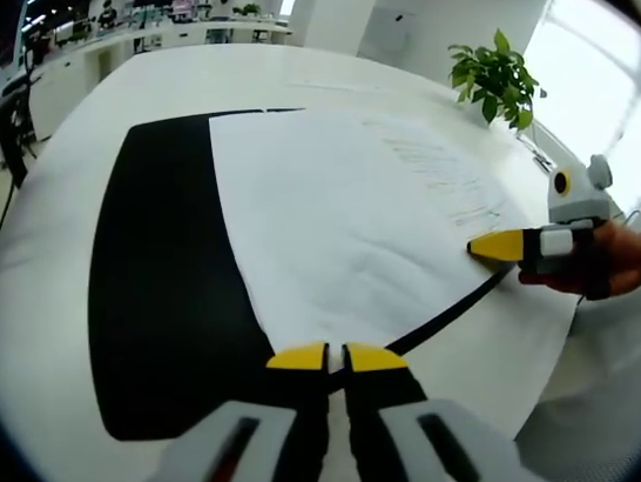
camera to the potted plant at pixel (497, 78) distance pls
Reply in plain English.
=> The camera is separated from the potted plant at pixel (497, 78) by 0.541 m.
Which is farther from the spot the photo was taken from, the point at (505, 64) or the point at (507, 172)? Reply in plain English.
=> Of the point at (505, 64) and the point at (507, 172), the camera is farther from the point at (505, 64).
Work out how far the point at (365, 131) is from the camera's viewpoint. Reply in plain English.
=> The camera sees the point at (365, 131) at a depth of 0.301 m.
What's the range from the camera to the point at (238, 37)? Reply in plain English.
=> The point at (238, 37) sits 3.222 m from the camera.
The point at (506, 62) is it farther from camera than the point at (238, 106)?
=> Yes.
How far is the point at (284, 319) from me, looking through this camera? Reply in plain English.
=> The photo places the point at (284, 319) at a depth of 0.133 m.
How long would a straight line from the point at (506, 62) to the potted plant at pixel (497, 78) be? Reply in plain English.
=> The Euclidean distance from the point at (506, 62) to the potted plant at pixel (497, 78) measures 0.090 m.
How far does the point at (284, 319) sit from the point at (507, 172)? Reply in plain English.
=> As the crow flies, the point at (507, 172) to the point at (284, 319) is 0.553 m.
